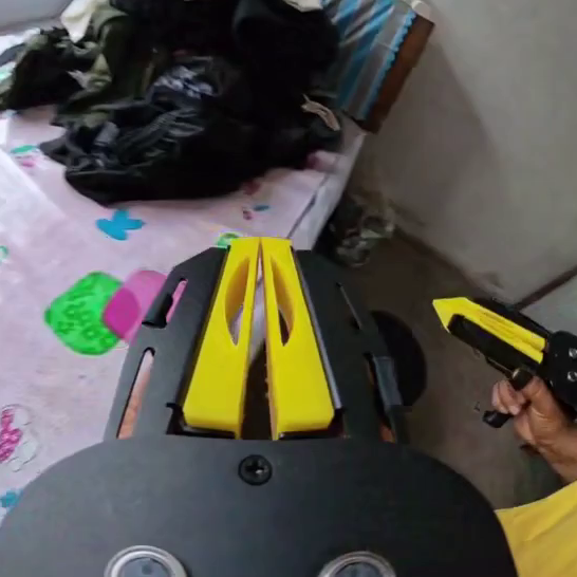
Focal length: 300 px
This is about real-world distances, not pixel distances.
Going straight from point (380,451) to point (223,494) covers 0.032 meters.
Point (190,509) appears at a camera distance of 0.044 meters.
The range from the camera to point (226,467) is 0.052 meters.
The range from the camera to point (321,471) is 0.053 meters.
Between point (321,471) and point (190,509), the distance is 0.025 meters.
In camera coordinates, point (355,457) has a depth of 0.056 meters.
By my estimate, point (223,494) is 0.048 meters from the camera.
